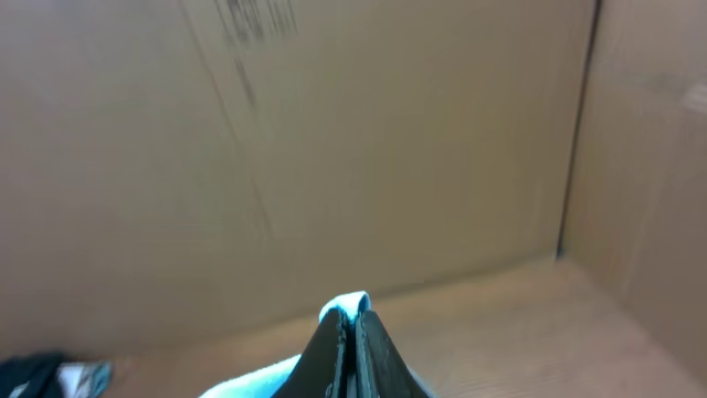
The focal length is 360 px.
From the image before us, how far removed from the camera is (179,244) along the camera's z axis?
72.3cm

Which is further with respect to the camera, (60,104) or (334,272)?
(334,272)

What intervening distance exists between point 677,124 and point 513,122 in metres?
0.240

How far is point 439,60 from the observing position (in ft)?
1.996

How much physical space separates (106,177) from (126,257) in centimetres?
18.4

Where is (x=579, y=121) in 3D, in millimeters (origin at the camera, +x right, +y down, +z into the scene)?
(464, -155, 719)

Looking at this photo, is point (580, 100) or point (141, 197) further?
point (580, 100)

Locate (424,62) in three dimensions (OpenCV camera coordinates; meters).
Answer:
(0.126, -0.229, 0.607)

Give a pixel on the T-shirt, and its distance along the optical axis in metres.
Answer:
(347,303), 0.096 metres

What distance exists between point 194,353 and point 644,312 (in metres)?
0.972

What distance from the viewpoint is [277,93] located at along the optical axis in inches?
23.41

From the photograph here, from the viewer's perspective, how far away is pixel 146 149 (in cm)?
60.5

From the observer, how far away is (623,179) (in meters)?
0.657

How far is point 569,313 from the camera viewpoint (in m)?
0.765

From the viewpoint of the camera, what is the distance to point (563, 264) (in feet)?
2.911

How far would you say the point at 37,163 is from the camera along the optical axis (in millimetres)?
584

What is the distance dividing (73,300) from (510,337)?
0.927 m

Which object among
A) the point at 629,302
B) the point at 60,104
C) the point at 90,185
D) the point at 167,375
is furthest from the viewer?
the point at 167,375
